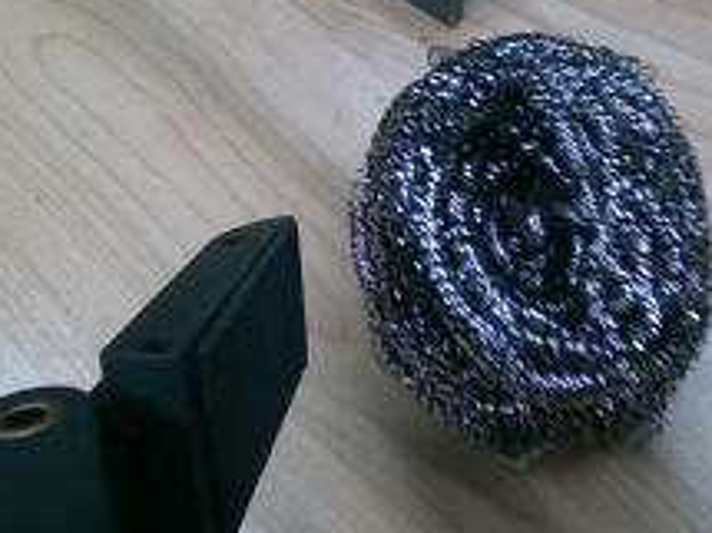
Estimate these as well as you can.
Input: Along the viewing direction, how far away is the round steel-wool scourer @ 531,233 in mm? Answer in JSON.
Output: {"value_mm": 94}
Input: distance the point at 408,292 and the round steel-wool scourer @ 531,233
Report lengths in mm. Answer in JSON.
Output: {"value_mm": 18}
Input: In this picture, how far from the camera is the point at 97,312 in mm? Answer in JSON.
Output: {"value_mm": 149}
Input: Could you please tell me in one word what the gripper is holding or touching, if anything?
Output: Nothing
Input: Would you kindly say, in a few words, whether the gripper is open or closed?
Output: It is open.
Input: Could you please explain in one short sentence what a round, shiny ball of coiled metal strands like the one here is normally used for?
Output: It is normally used for scrubbing dirty pots and pans.
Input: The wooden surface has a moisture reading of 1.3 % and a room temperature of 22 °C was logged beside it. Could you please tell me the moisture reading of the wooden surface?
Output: The moisture reading of the wooden surface is 1.3 %.
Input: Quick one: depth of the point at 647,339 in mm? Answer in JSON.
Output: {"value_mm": 87}
